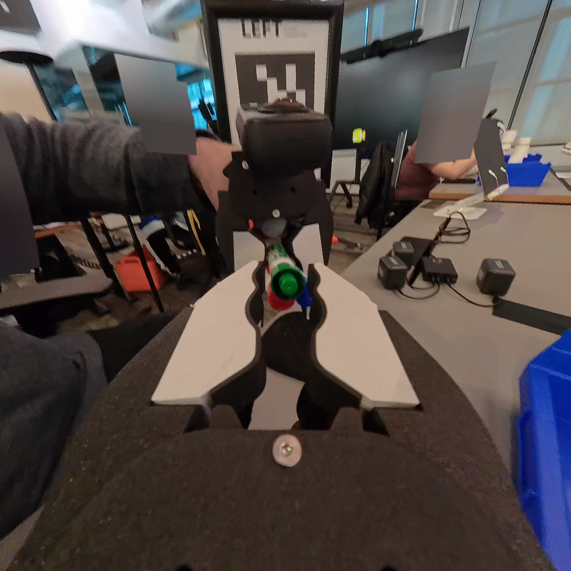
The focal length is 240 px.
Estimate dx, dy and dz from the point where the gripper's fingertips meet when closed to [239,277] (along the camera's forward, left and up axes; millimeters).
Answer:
(-33, 22, -7)

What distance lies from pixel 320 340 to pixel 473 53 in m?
5.173

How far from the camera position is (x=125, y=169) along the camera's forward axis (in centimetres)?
26.6

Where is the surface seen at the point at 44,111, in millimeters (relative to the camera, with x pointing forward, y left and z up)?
(3471, 3488, 2515)

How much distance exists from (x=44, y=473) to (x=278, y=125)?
0.367 metres

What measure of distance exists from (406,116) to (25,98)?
501.1 centimetres

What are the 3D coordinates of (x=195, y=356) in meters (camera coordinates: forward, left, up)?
(0.073, 0.027, -0.022)

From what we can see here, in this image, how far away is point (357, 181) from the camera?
3491mm

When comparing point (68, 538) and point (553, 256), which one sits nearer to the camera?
point (68, 538)

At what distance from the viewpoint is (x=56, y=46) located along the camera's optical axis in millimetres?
3298

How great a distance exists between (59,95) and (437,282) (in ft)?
19.057

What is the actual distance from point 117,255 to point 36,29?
3.442 metres

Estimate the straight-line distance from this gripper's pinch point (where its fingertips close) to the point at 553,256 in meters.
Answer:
0.914

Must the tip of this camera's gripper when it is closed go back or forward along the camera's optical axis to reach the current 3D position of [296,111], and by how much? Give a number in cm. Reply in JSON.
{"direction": "back", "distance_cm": 2.6}

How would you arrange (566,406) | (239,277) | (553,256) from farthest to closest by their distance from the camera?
(553,256), (566,406), (239,277)

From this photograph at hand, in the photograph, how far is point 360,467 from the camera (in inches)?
1.85

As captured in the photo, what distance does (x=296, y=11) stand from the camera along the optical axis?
41.9 cm

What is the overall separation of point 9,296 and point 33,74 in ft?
10.836

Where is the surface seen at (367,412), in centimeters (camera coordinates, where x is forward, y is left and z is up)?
(6.2, -2.1, -3.3)

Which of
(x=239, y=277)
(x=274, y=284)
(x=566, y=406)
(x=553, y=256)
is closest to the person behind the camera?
(x=239, y=277)

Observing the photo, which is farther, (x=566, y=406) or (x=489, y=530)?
(x=566, y=406)

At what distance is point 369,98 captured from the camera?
2879mm

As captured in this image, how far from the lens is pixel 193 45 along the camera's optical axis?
13.534 ft

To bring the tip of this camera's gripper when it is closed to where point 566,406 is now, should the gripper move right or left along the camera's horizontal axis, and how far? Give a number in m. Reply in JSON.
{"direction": "right", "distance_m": 0.284}

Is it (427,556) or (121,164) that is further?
(121,164)

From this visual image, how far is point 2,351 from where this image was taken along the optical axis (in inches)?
9.53

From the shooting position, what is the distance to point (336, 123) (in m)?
3.206
